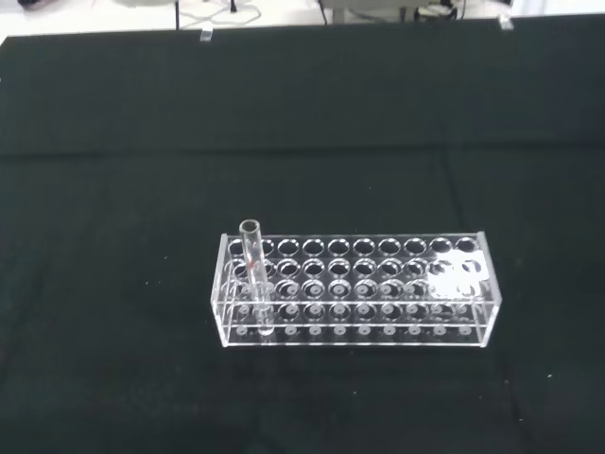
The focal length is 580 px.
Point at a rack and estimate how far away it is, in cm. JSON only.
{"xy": [379, 327], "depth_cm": 55.7}
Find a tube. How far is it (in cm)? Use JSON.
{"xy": [253, 278], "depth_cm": 49.2}
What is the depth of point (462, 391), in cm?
51.4
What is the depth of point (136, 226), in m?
0.668
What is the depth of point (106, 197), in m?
0.704
